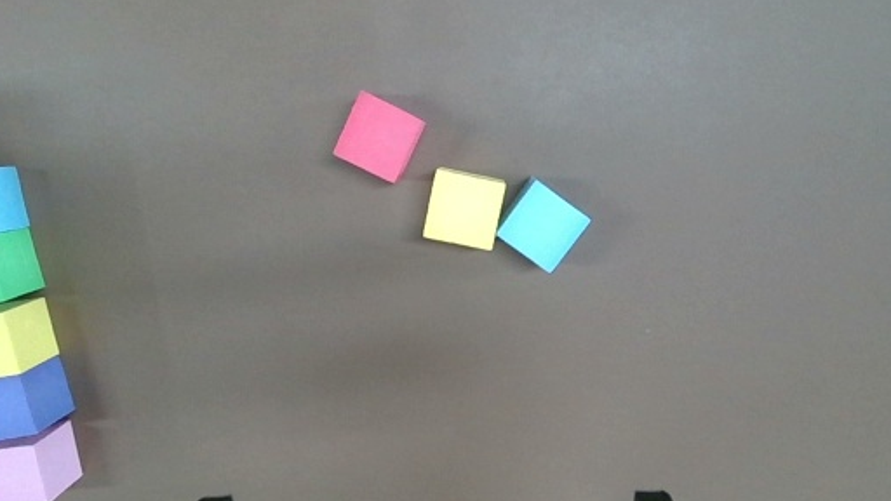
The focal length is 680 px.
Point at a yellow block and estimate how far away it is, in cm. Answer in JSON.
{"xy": [2, 340], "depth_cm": 60.9}
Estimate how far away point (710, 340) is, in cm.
66.2
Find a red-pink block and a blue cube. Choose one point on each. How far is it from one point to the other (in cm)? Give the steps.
Red-pink block: pixel (378, 140), depth ≈ 57.6 cm
Blue cube: pixel (540, 227), depth ≈ 59.0 cm
Gap across the image ≈ 15.8 cm
Depth gap = 59.0 − 57.6 = 1.4 cm
Distance = √(gap across the image² + depth gap²) = √(15.8² + 1.4²) = 15.9 cm
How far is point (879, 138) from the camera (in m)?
0.62
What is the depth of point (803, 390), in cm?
67.0
